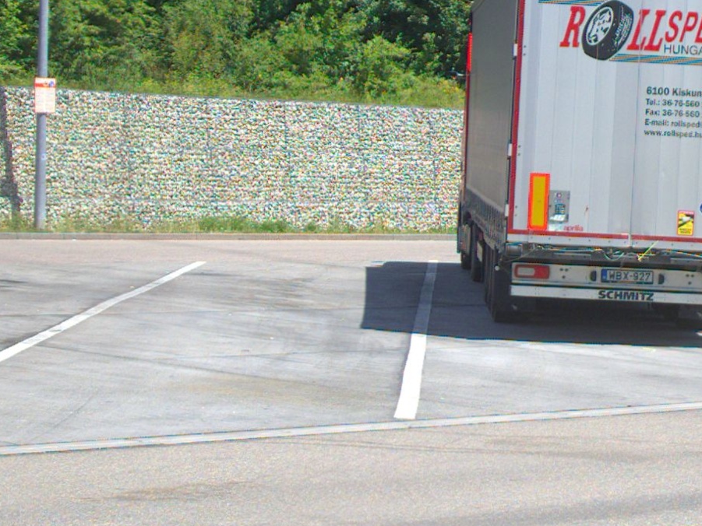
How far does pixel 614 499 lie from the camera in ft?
44.8

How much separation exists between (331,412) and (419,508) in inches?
243

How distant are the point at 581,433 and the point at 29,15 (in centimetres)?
3500

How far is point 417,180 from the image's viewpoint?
5510 centimetres

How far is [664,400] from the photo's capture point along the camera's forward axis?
831 inches

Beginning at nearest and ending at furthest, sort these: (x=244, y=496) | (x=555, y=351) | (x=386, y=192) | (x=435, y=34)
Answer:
(x=244, y=496)
(x=555, y=351)
(x=386, y=192)
(x=435, y=34)

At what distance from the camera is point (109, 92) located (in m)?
50.1

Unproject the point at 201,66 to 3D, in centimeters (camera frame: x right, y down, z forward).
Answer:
(-302, -395, 5405)

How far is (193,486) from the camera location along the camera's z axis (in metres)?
14.2

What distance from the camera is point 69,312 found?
27.8m

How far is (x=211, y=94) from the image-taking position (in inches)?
2042

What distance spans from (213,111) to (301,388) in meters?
30.9

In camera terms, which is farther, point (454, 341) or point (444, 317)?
point (444, 317)

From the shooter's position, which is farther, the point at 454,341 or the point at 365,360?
the point at 454,341

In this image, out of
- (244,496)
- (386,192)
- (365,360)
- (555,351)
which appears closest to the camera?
(244,496)

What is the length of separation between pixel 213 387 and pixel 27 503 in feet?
24.6

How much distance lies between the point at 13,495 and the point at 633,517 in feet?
10.8

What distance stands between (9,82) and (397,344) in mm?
25283

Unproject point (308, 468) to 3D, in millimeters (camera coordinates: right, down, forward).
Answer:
(-240, 1172, 15349)

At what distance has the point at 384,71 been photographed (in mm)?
58128

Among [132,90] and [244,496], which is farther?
[132,90]

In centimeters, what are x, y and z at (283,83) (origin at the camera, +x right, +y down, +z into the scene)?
(-140, -372, 5591)

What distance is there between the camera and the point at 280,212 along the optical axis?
5251cm
